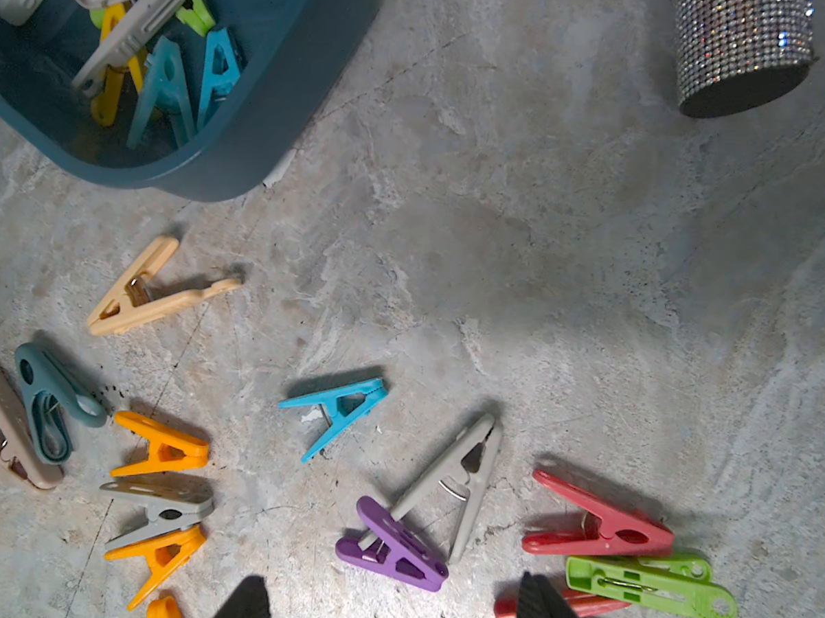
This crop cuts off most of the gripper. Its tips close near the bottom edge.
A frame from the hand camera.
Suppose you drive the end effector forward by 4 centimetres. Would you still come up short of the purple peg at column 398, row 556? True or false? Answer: True.
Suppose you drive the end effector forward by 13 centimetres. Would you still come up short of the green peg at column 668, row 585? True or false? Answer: False.
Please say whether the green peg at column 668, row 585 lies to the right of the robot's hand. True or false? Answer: True.
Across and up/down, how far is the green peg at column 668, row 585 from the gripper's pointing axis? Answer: 10.7 centimetres to the right, 6.5 centimetres down.
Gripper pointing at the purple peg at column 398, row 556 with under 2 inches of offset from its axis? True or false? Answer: False.
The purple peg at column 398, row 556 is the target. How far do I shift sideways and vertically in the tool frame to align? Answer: 0.7 centimetres to the right, 7.6 centimetres down.
